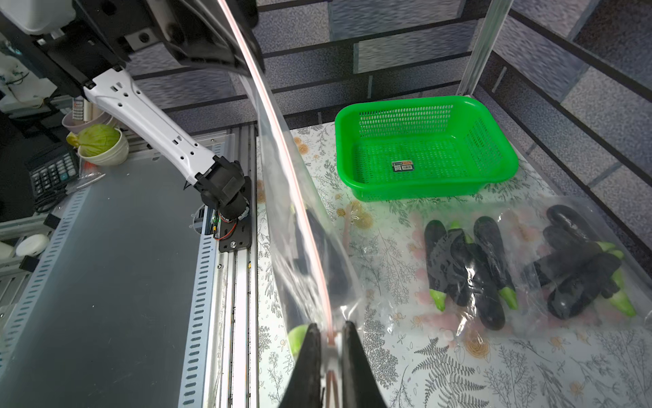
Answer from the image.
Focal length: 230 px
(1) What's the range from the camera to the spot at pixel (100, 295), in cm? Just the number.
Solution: 48
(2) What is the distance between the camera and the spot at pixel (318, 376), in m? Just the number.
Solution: 0.07
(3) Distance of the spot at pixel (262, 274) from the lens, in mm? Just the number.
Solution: 477
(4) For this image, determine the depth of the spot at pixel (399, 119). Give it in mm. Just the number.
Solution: 624
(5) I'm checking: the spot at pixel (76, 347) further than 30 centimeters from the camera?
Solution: Yes.
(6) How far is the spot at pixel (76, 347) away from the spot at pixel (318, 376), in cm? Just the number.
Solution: 62
